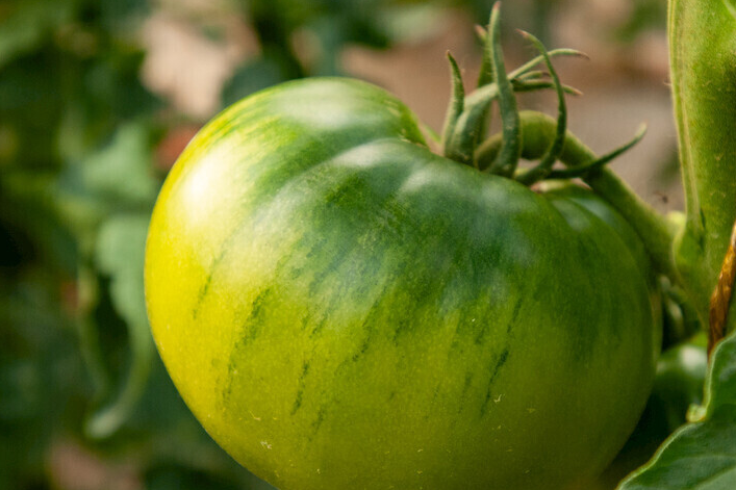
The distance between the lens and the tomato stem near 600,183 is 8.7 inches.
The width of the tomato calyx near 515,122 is 1.1 inches.
